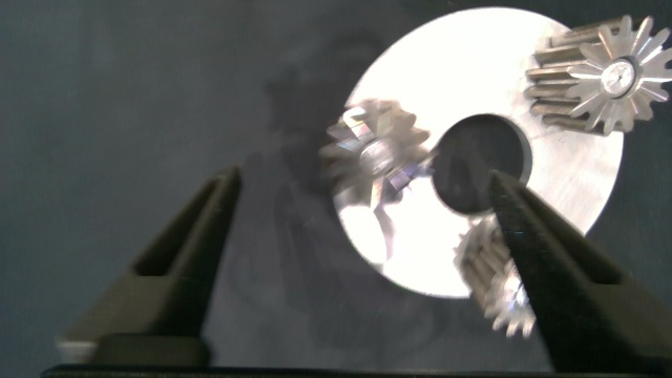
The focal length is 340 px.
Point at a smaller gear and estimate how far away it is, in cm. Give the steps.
Pixel: (374, 155)
Opposite edges: (343, 116), (403, 187)
Size in the image = sqrt((403 - 343)**2 + (187 - 116)**2) = 93 px
Actual size ~ 3.9 cm
Depth = focal length * actual size / size in the image = 340 * 3.9 / 93 = 14.3 cm
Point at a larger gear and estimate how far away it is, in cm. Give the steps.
Pixel: (603, 72)
Opposite edges: (599, 24), (599, 132)
Size in the image = 132 - 24 = 108 px
Actual size ~ 3.8 cm
Depth = focal length * actual size / size in the image = 340 * 3.8 / 108 = 12.0 cm
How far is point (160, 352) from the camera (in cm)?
6.0
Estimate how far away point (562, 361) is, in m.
0.083
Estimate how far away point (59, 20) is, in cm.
14.1
